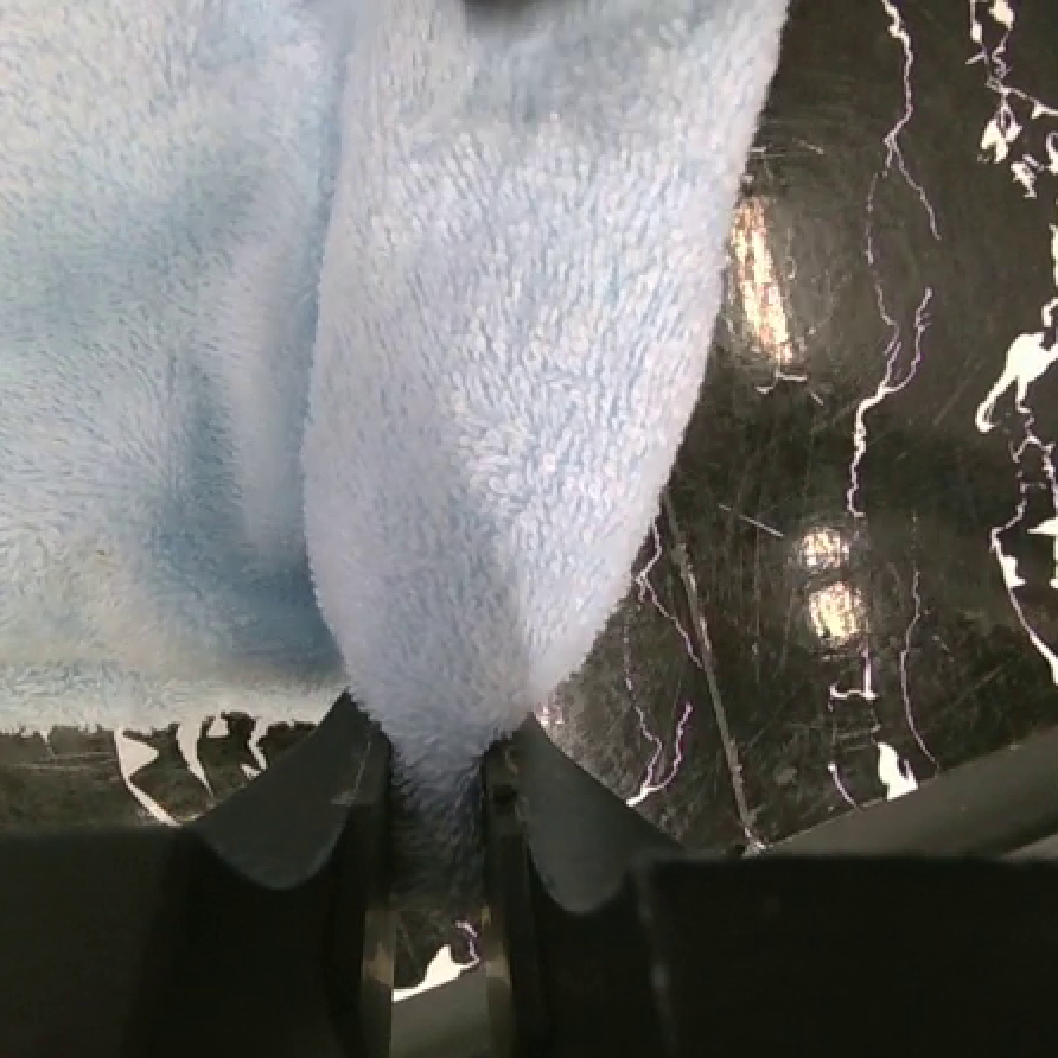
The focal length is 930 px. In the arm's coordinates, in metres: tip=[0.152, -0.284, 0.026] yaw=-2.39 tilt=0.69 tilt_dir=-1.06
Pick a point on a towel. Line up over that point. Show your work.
Towel: at (174, 357)
Spot straight below the gripper: (423, 665)
Gap right in the picture ≈ -0.039 m
Gap up in the picture ≈ 0.052 m
Picture right, in the arm's axes = (cos(yaw), sin(yaw)) = (cos(-2.39), sin(-2.39)) = (-0.731, -0.683)
Picture up, in the arm's axes = (-sin(yaw), cos(yaw)) = (0.683, -0.731)
Move = gap right × picture right + gap up × picture up = -0.039 × (-0.731, -0.683) + 0.052 × (0.683, -0.731) = (0.064, -0.011) m
Target = tip + move = (0.152, -0.284) + (0.064, -0.011) = (0.216, -0.295) m
Length of the move = √(0.064² + (-0.011)²) = 0.065 m
Already lined up (within 0.02 m)? 0.065 ≥ 0.02, so no
